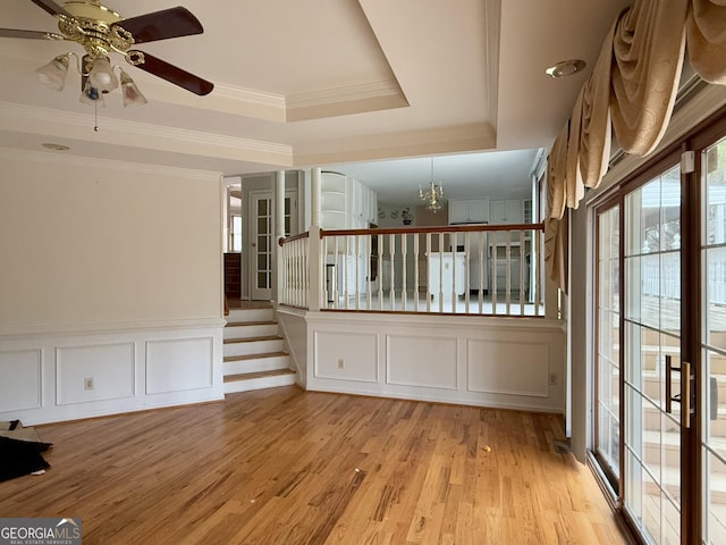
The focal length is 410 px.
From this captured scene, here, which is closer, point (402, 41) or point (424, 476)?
point (402, 41)

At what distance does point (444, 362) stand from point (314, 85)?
290 centimetres

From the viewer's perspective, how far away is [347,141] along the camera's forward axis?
3.91 m

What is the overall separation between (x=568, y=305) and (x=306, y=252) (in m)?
2.89

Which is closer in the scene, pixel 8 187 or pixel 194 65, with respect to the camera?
pixel 194 65

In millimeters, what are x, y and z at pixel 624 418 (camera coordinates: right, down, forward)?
(1469, 819, 2289)

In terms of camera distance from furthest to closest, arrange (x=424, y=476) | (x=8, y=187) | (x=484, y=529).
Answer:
(x=8, y=187) > (x=424, y=476) > (x=484, y=529)

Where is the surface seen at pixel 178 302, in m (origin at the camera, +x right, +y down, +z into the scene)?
(-1.96, 0.32, 4.32)

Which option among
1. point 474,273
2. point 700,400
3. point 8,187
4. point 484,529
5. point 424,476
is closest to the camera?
point 700,400

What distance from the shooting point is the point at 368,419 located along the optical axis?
384 centimetres

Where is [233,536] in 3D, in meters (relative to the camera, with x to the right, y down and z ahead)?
(-0.68, 1.37, 2.12)

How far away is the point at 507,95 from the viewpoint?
2.52m

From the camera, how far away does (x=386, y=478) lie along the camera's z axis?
273 cm

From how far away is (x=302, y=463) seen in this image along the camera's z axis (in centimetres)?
294

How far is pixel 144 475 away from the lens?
2787 millimetres

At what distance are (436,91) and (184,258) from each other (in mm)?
3051

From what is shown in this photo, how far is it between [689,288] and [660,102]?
30.1 inches

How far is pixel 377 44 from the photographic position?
8.41 feet

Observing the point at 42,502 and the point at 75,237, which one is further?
the point at 75,237

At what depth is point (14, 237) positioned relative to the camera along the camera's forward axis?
361 cm

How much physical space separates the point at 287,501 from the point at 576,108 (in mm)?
2808

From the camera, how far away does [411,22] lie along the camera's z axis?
6.93 feet

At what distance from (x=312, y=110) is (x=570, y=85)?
190 cm
